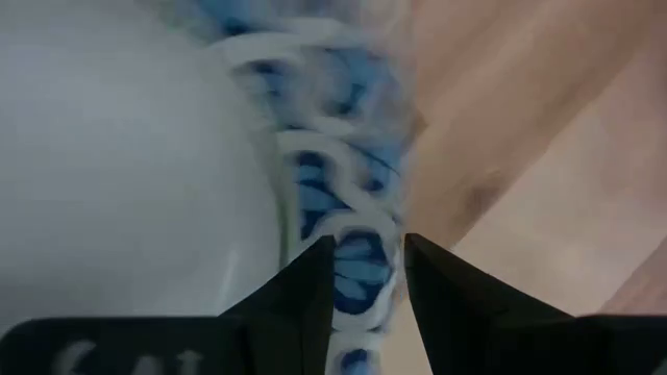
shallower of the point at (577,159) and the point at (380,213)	The point at (380,213)
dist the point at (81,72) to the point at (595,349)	12.7 centimetres
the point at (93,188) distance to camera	10.3 centimetres
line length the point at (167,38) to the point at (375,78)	6.5 centimetres
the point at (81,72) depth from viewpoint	9.5 centimetres
